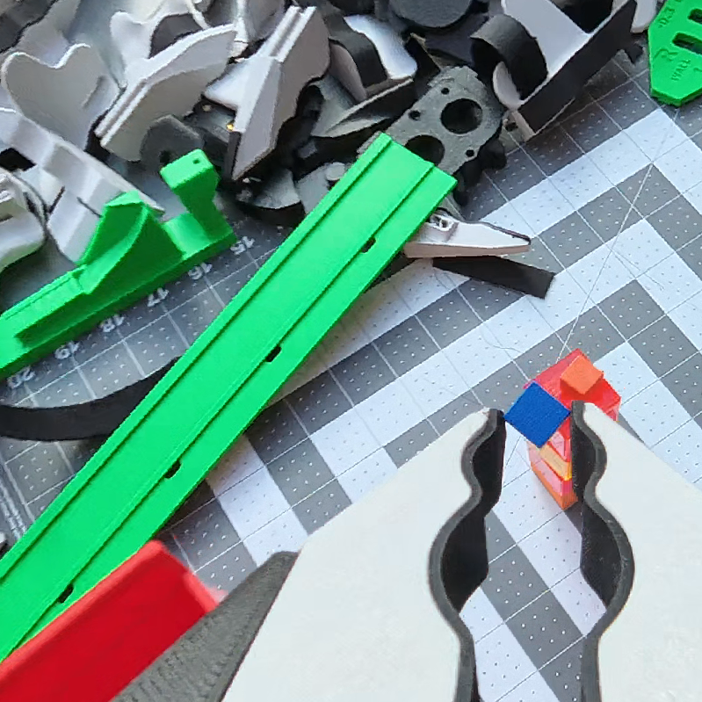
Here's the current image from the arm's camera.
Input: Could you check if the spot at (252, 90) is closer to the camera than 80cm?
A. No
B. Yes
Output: B.
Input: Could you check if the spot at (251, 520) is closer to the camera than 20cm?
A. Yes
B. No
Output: B.
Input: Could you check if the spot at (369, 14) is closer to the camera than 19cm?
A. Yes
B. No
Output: B.
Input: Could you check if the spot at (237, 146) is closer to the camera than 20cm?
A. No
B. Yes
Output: A.
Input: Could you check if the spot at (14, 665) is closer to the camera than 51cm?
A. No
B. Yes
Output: B.
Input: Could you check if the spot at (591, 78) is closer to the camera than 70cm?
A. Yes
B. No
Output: A.
